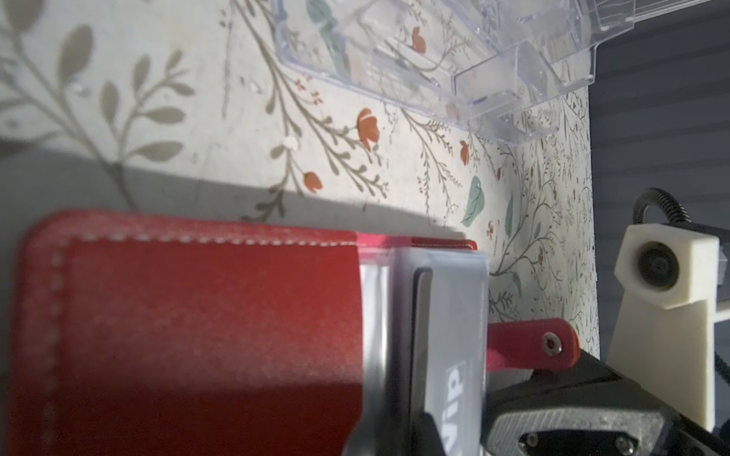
Query: Camera-to-spot at pixel (x=335, y=416) range, in cm? Roughly is fine.
Result: about 8 cm
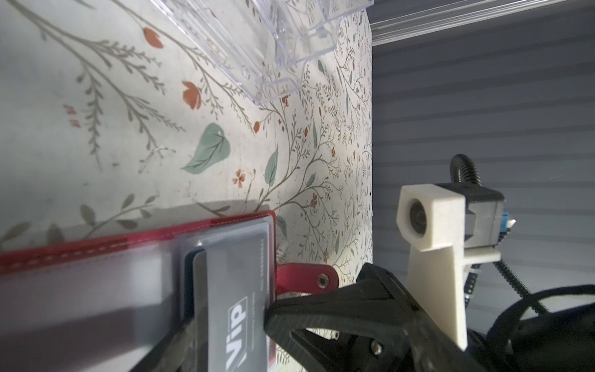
Query: Camera-to-spot at pixel (x=338, y=225) range, in cm? Roughly is fine.
Result: about 34 cm
